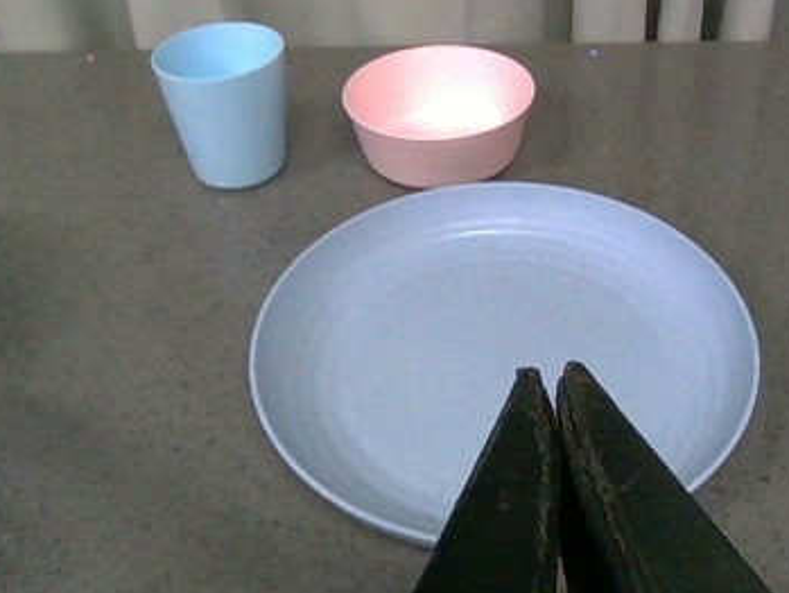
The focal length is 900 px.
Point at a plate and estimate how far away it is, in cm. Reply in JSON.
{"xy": [394, 336], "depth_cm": 42.7}
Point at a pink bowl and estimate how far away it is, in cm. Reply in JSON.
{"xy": [439, 109], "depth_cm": 60.2}
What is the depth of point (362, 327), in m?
0.430
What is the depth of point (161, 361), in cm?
42.7
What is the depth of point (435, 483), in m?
0.358
